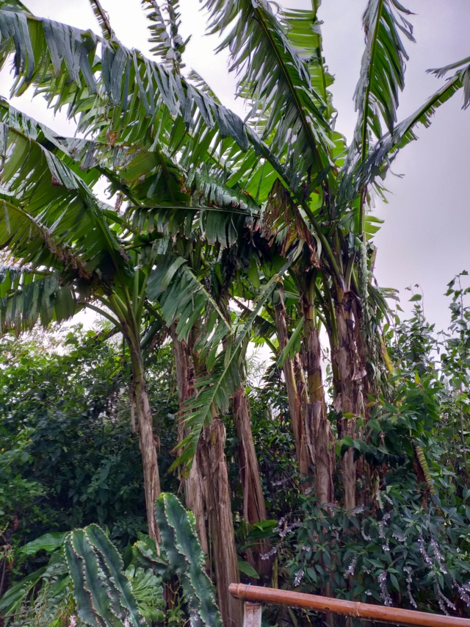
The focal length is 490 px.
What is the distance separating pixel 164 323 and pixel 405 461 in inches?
101

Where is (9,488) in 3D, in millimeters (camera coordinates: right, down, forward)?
(-2055, 1591, 4461)

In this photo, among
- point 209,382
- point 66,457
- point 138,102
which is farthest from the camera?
point 66,457

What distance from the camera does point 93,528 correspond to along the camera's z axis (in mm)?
3414

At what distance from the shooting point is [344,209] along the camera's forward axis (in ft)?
13.0

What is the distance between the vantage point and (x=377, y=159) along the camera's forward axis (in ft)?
11.4

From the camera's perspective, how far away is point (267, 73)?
138 inches

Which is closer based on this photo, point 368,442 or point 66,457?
point 368,442

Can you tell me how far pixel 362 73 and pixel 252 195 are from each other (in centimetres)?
174

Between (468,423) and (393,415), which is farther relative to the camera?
(468,423)

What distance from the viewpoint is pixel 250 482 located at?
478 cm

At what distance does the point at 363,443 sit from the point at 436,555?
0.83m

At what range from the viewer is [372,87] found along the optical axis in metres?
3.51

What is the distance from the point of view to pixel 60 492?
526cm

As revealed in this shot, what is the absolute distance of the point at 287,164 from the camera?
404 centimetres

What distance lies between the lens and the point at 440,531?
3314 mm

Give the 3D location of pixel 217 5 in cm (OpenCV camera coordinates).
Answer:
(-12, -205, 327)

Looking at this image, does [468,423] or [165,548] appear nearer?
[165,548]

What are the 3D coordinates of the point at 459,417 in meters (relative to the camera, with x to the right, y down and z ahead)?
(2.03, 0.94, 4.43)

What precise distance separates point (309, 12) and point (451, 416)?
371cm

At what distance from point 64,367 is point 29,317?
5.54ft

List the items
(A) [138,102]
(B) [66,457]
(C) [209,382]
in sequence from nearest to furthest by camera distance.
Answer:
(A) [138,102] → (C) [209,382] → (B) [66,457]

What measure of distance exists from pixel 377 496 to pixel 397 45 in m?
3.09
